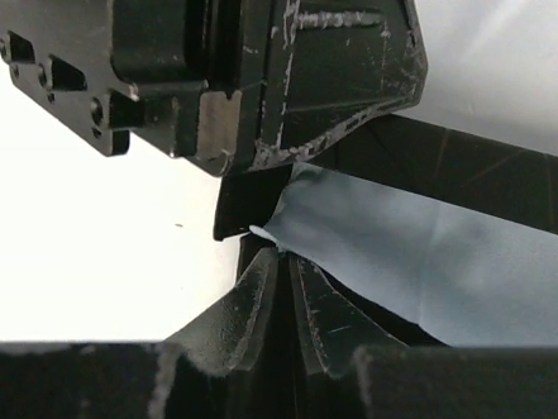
Q: Pixel <420, 203> or pixel <420, 400>: which one is farther away from the camera?
A: pixel <420, 203>
Q: distance camera pixel <203, 152>
Answer in cm.
A: 7.4
Q: distance from camera to pixel <301, 289>? Answer in cm.
A: 11.0
Q: Kindly provide the distance between pixel <251, 325> and pixel <332, 76>. Answer in cm.
A: 5.2
